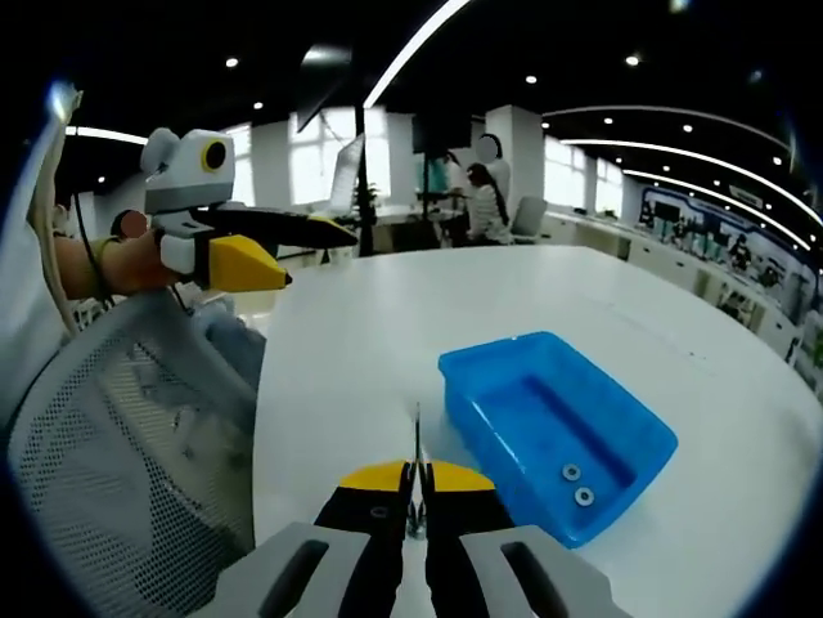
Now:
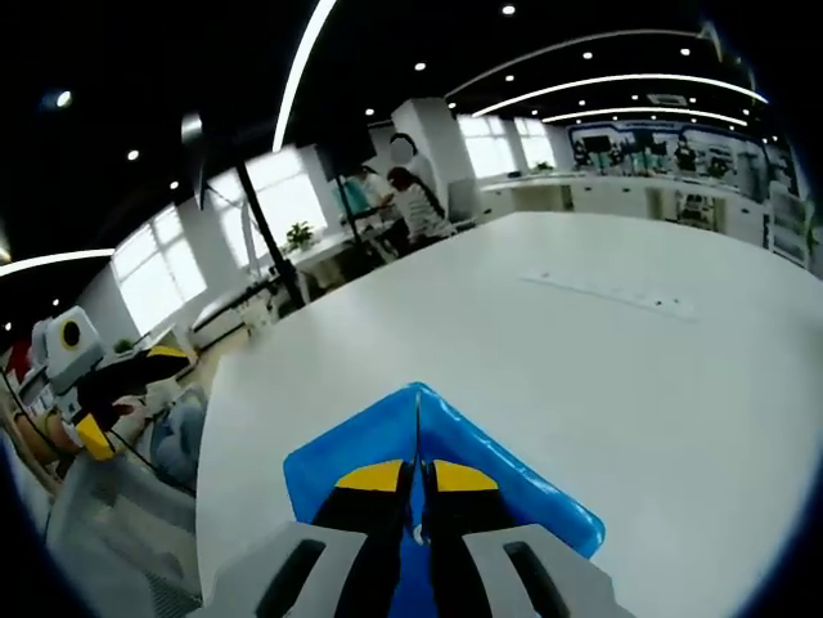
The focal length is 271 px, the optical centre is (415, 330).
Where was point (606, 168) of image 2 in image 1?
[667, 237]
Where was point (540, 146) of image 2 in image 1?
[613, 193]
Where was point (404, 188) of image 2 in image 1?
[478, 185]
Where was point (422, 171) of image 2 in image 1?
[500, 176]
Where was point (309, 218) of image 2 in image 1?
[378, 181]
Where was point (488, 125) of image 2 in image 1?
[571, 156]
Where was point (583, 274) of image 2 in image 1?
[638, 314]
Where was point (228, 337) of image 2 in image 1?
hidden
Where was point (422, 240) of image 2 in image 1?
[481, 239]
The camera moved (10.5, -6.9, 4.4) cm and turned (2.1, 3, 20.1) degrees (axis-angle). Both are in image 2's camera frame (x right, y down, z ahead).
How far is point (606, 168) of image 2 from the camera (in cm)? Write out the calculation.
Same point in image 1: (667, 237)
Lens distortion: too large to triangulate
Depth: about 340.7 cm
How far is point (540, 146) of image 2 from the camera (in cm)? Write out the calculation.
Same point in image 1: (613, 193)
Lens distortion: too large to triangulate
Depth: about 492.0 cm
